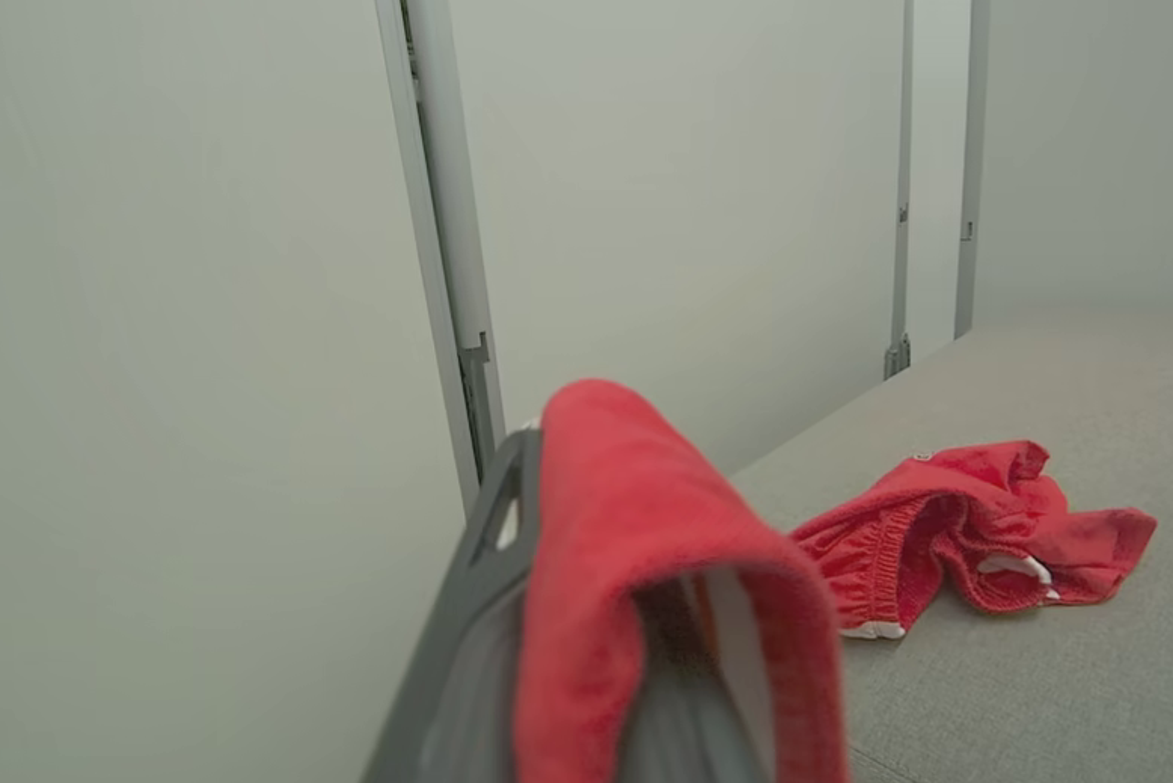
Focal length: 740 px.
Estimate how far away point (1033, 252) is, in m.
1.27
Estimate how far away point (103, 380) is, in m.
0.54
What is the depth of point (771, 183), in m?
1.11
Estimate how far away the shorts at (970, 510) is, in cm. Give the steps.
Physical size ≈ 11.2 cm
Endpoints: (959, 448), (989, 613)
Size in the image = √((989 − 959)² + (613 − 448)²) = 168 px
Depth = focal length × physical size ÷ size in the image = 740 × 11.2 ÷ 168 = 49.3 cm
